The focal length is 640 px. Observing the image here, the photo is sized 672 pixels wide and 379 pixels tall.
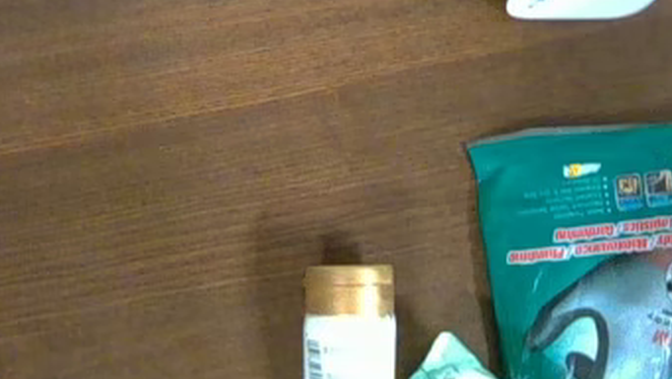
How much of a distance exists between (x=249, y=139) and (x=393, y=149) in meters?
0.087

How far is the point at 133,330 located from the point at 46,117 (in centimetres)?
13.6

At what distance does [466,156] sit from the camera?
0.390 m

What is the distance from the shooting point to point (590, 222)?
0.365 m

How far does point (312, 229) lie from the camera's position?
1.244ft

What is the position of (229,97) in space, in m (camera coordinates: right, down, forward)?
(-0.064, -0.055, 0.385)

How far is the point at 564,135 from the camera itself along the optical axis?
14.85 inches

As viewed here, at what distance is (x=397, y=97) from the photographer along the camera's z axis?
15.41 inches

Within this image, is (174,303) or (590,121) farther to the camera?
(590,121)

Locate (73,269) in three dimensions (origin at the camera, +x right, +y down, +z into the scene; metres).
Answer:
(-0.151, 0.046, 0.368)

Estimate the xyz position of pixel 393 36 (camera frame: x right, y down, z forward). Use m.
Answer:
(0.035, -0.094, 0.396)

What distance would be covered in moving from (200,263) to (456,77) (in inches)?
7.51

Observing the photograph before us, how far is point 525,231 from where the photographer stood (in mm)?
368

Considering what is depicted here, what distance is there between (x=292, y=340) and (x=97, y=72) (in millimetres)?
197

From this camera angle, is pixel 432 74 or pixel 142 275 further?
pixel 432 74

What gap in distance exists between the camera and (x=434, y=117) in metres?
0.391

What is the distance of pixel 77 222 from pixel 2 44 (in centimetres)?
11.7

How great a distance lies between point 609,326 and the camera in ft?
1.180

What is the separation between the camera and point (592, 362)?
14.16 inches

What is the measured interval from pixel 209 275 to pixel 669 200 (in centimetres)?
26.7
